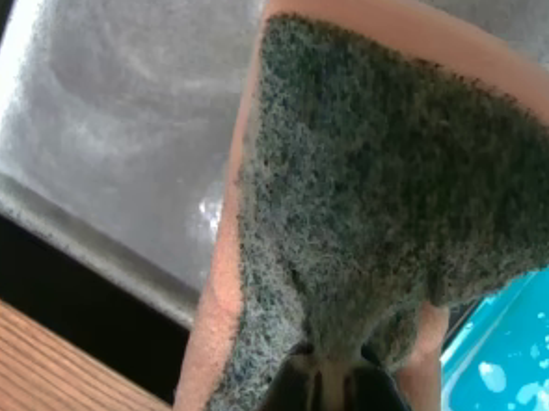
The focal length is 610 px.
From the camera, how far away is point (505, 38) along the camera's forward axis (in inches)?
6.85

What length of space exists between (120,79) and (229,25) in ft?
0.156

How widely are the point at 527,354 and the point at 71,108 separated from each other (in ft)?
0.628

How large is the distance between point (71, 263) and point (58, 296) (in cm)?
1.5

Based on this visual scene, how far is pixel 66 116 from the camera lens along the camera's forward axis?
0.234 m

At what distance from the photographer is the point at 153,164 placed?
231mm

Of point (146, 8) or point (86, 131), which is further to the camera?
point (86, 131)

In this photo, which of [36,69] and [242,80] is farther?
[36,69]

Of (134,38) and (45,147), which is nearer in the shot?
(134,38)

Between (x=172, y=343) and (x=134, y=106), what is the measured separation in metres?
0.095

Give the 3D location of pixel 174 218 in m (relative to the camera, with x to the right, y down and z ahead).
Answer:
(-0.038, 0.005, 0.237)

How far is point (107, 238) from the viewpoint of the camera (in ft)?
0.818

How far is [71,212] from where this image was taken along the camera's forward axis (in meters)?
0.250

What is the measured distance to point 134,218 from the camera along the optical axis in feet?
0.795

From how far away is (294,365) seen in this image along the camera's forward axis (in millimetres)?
86

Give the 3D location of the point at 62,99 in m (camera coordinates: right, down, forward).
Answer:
(-0.079, -0.040, 0.232)

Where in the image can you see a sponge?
[406, 179]

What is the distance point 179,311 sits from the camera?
0.252 meters
